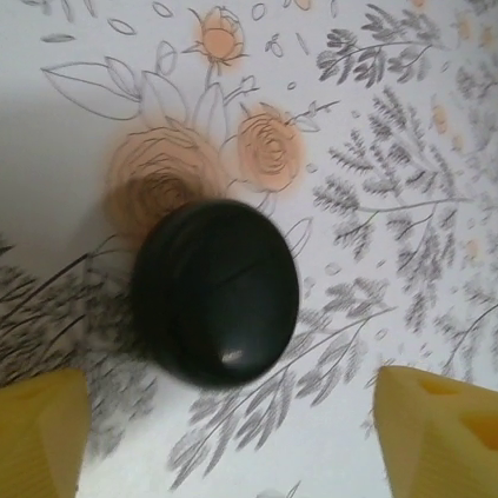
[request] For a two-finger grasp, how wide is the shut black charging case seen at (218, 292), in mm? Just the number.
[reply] 44
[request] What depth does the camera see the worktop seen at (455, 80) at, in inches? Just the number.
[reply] 9.4
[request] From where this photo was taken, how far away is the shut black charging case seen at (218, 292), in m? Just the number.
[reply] 0.105
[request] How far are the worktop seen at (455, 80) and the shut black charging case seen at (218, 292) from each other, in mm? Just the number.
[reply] 204
